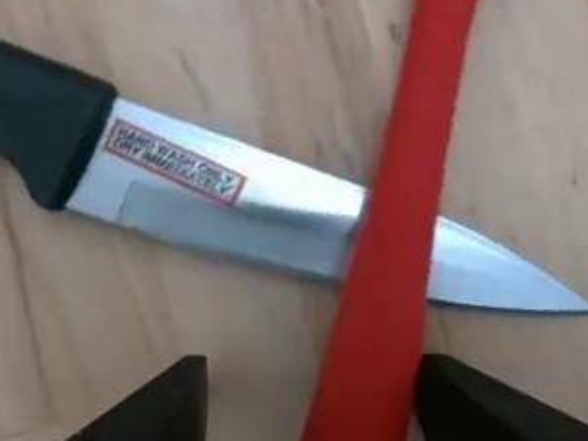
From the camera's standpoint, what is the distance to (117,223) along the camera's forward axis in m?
0.099

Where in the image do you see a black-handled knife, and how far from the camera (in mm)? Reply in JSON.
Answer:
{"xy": [20, 115], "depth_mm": 95}

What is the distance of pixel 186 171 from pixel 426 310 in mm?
45

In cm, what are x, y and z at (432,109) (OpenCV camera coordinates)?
(2.2, -1.7, 10.2)

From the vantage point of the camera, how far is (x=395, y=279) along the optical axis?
0.099 metres

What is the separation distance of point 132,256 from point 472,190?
0.057m

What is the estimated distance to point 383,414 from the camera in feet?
0.319

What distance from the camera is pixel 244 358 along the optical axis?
0.337 feet

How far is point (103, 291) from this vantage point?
10.3cm

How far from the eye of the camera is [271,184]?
0.325ft

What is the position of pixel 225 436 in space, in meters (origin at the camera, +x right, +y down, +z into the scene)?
(-0.012, 0.036, 0.102)

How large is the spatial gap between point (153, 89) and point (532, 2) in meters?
0.063

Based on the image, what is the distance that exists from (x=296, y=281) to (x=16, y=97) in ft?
0.174

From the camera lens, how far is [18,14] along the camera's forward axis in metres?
0.105

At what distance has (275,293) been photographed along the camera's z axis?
0.340 feet
